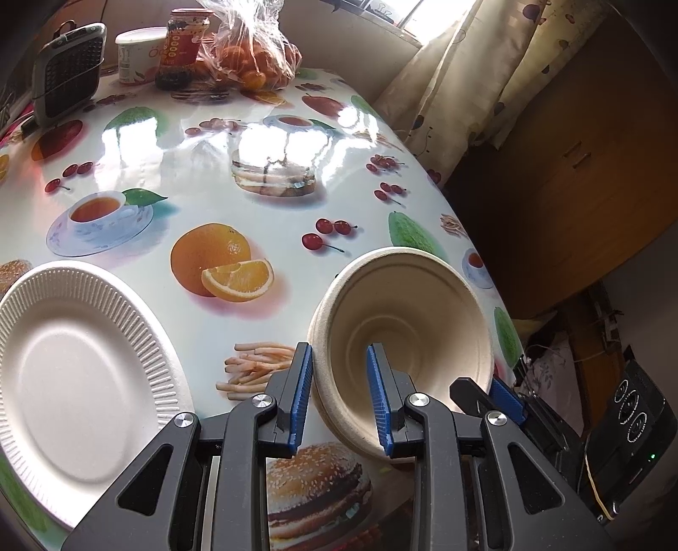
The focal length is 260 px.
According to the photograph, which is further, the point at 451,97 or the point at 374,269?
the point at 451,97

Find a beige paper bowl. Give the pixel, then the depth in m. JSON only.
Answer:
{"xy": [407, 322], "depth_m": 0.190}

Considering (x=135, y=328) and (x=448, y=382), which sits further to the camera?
(x=448, y=382)

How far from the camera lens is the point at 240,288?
18.2 cm

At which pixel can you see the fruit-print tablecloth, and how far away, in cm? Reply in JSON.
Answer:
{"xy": [263, 204], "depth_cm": 22.8}

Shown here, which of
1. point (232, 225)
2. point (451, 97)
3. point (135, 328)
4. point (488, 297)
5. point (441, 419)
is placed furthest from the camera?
point (451, 97)

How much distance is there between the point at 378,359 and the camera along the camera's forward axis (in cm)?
10.7

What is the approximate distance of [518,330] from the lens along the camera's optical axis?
837 millimetres

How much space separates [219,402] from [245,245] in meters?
0.122

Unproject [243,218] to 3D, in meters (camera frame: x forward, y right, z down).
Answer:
(0.210, -0.081, -0.057)

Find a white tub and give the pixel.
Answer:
[138,55]

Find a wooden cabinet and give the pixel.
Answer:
(572, 170)

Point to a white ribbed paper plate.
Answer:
(81,373)

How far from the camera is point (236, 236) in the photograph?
200 millimetres

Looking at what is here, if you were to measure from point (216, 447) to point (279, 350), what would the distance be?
0.112 metres

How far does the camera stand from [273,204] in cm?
23.3

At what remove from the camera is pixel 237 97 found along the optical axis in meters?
0.298

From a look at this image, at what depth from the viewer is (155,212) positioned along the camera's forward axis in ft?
0.563

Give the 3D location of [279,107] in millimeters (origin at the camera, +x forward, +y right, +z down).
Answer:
(328, -89, -274)

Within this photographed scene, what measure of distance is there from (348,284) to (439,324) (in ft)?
0.290

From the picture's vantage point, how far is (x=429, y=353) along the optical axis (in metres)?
0.188

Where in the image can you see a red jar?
(182, 47)

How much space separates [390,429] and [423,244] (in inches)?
10.85
